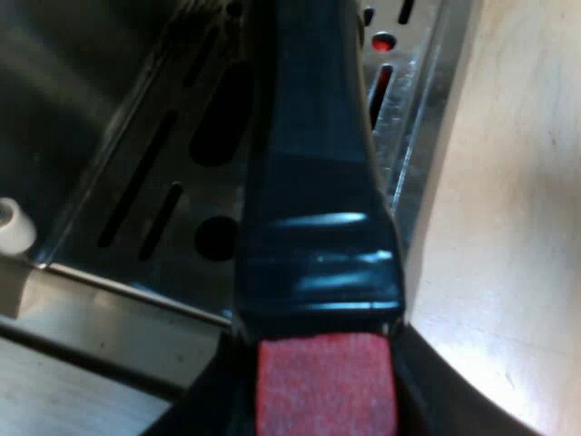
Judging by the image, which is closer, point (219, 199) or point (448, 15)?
point (219, 199)

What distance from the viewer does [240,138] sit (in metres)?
0.23

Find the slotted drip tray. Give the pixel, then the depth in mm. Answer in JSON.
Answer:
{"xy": [172, 182], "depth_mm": 215}

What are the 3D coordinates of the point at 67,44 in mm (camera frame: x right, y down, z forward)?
(-78, -64, 189)

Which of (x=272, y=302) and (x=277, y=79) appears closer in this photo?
(x=272, y=302)

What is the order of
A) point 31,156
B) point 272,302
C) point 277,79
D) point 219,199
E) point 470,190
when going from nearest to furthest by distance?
1. point 272,302
2. point 277,79
3. point 31,156
4. point 219,199
5. point 470,190

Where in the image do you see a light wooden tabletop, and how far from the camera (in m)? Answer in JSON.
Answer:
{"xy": [517, 227], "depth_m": 0.267}

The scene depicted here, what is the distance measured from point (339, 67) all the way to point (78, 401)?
14.2cm

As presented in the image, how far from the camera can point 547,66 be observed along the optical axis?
0.31 m

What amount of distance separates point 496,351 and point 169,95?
178mm

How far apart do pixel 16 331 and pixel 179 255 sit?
0.200 feet

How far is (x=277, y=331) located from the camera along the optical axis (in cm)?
8.1

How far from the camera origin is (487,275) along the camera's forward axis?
10.07 inches

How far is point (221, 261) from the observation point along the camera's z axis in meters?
0.20

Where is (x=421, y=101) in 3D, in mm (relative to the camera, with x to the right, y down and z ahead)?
(52, -55, 233)

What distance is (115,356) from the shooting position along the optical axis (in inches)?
7.42

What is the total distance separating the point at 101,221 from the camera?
0.682 ft

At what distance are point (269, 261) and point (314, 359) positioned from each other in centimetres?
1.6

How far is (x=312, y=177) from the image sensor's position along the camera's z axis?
0.300 feet
